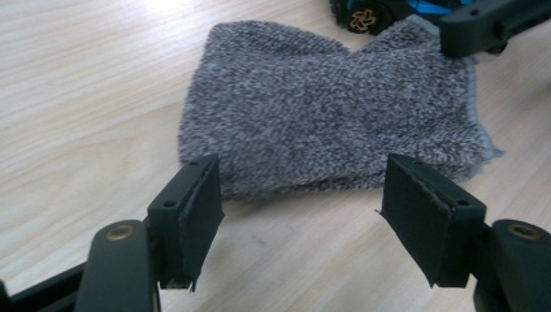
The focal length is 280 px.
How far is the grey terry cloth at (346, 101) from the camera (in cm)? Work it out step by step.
True size ≈ 12.5 cm
Opposite edges: (184, 115), (475, 90)
Apparent size = √((475 − 184)² + (115 − 90)²) = 292 px
Depth = focal length × true size / apparent size = 280 × 12.5 / 292 = 12.0 cm
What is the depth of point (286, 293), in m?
0.123
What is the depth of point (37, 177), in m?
0.130
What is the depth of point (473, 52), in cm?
12.4
